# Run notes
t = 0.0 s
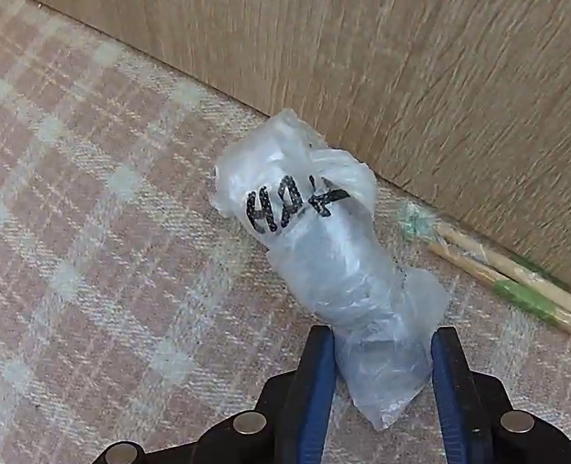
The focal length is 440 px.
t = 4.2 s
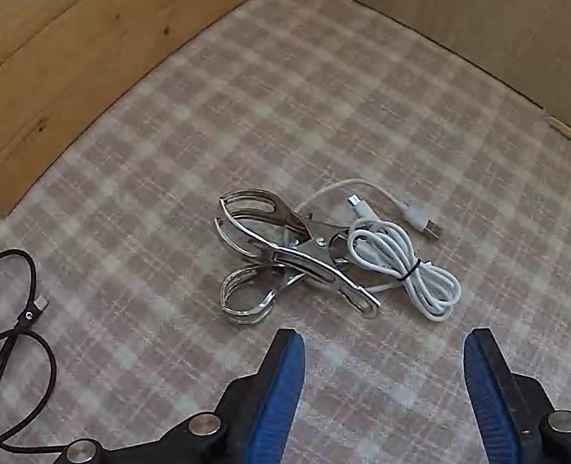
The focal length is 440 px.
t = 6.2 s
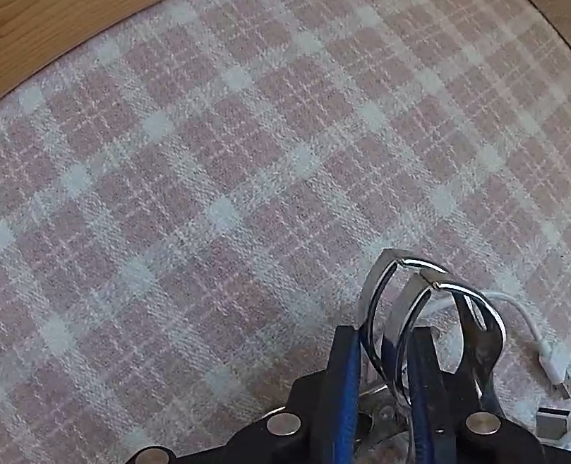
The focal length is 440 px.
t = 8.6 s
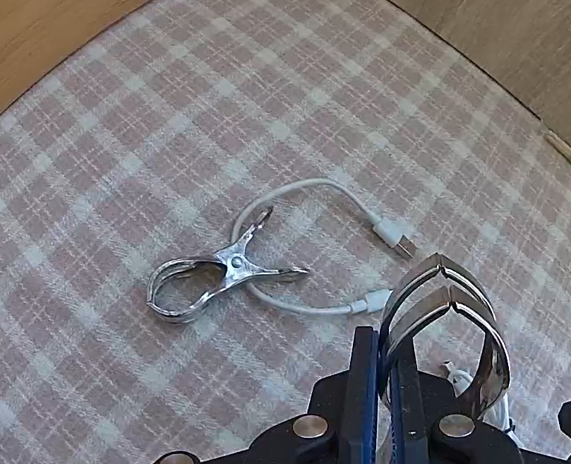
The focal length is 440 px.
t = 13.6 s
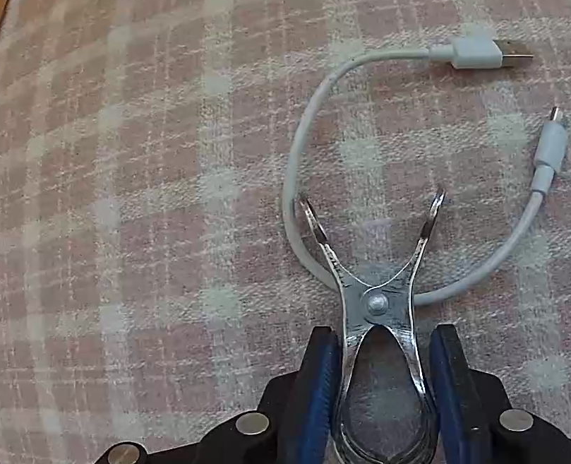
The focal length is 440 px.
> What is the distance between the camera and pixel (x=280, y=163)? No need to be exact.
about 174 mm
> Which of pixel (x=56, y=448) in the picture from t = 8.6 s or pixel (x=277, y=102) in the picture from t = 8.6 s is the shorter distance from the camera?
pixel (x=56, y=448) in the picture from t = 8.6 s
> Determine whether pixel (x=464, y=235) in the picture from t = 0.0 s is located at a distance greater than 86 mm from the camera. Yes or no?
yes
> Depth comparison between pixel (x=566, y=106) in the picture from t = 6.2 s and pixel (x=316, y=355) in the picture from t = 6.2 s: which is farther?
pixel (x=566, y=106) in the picture from t = 6.2 s
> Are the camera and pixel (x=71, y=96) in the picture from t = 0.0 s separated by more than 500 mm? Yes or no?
no
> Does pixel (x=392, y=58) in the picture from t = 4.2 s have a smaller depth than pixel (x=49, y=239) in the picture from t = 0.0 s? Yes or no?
no
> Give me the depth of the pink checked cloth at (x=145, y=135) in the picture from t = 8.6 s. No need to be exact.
about 293 mm
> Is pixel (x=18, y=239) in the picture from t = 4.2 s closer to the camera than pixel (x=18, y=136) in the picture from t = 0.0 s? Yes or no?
no
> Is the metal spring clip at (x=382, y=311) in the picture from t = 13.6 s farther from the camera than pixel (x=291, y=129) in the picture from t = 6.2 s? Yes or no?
no
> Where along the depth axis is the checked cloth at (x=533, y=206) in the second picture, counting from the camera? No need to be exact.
about 348 mm
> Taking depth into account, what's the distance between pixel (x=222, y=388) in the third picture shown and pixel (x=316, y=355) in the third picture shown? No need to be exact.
about 43 mm
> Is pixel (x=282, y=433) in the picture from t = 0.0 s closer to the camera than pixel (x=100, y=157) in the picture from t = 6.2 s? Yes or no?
yes
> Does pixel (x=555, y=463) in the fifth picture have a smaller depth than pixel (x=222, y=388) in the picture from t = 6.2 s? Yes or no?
yes
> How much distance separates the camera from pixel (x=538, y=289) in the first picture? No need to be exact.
about 168 mm
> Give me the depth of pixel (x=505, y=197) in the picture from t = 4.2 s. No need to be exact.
about 351 mm
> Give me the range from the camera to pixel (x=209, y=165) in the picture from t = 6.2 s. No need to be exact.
about 193 mm
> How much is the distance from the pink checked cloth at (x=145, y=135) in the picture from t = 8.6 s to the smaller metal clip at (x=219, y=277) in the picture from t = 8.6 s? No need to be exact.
about 114 mm
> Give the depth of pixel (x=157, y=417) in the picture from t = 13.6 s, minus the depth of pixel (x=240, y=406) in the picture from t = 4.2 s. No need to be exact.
86 mm
